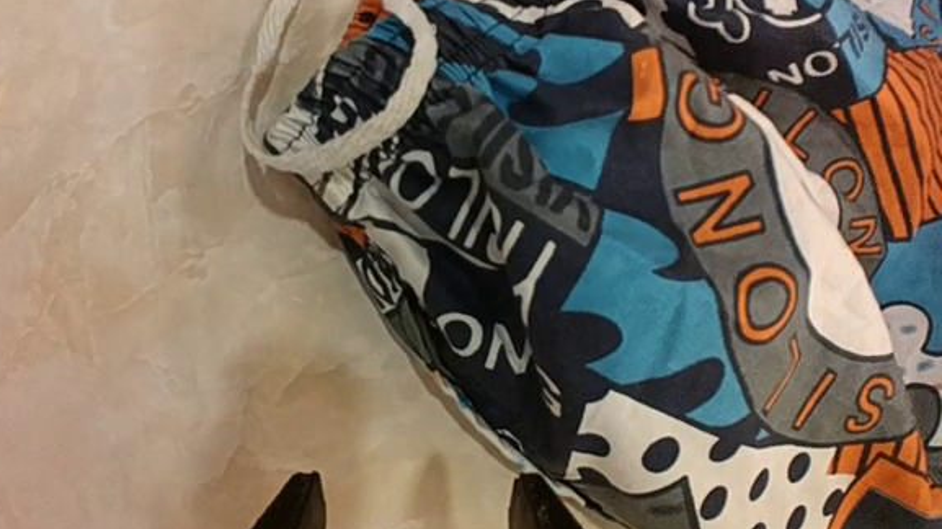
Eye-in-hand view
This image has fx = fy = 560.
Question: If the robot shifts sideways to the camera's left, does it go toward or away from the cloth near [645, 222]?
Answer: away from

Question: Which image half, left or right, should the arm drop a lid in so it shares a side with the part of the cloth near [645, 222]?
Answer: right

